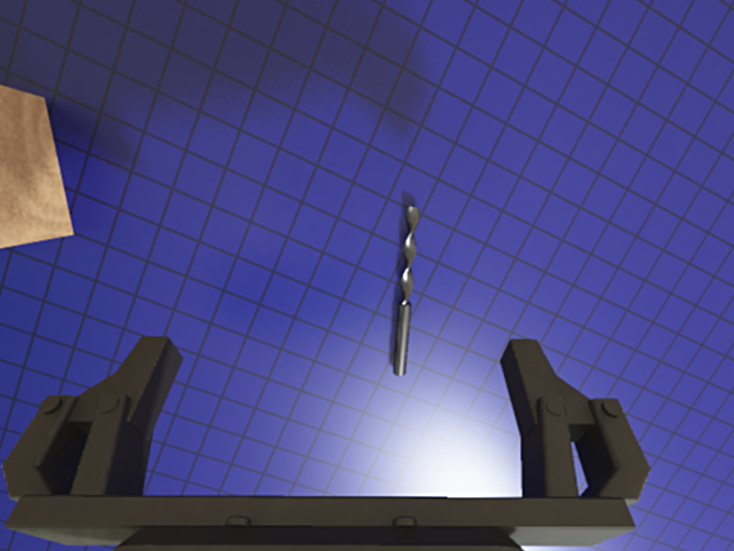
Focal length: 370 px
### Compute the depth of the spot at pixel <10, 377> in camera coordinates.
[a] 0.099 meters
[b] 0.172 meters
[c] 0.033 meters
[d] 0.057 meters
[b]

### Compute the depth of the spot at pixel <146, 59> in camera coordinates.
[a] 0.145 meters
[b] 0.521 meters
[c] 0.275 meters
[a]

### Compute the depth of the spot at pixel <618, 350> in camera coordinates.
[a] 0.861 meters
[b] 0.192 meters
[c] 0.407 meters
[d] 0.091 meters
[b]

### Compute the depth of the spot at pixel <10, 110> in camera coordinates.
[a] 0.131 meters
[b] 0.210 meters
[a]

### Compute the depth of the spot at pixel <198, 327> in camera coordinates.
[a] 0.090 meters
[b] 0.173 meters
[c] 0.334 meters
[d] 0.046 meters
[b]

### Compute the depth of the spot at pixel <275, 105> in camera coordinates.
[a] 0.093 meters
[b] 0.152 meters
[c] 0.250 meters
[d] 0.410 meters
[b]

